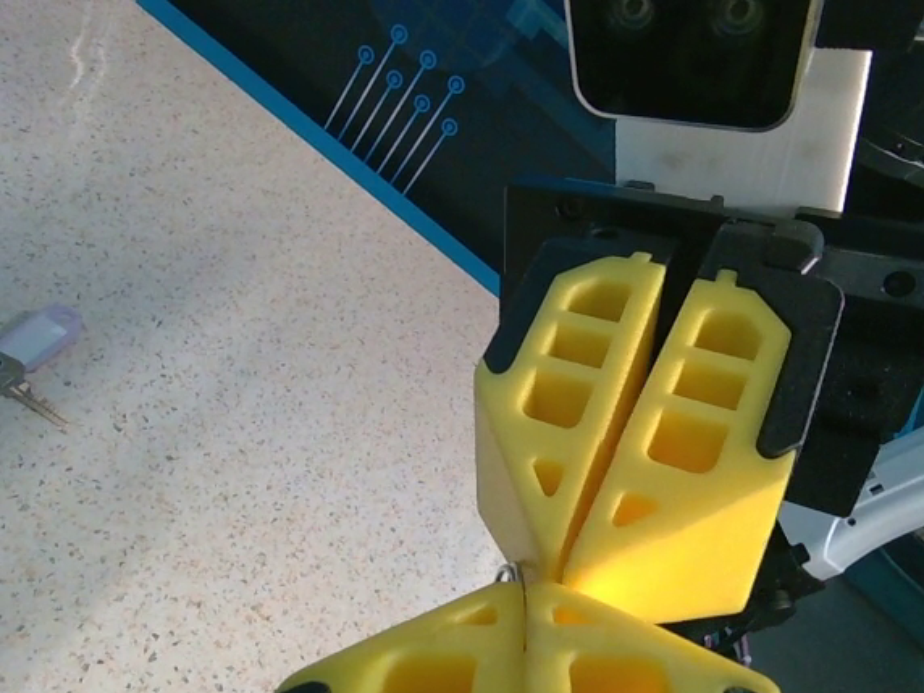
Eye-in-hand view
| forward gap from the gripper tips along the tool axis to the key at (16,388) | 21.9 cm |
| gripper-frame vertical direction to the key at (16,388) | down |
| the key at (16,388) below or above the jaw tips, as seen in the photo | above |
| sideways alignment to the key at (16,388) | 26.9 cm to the left |
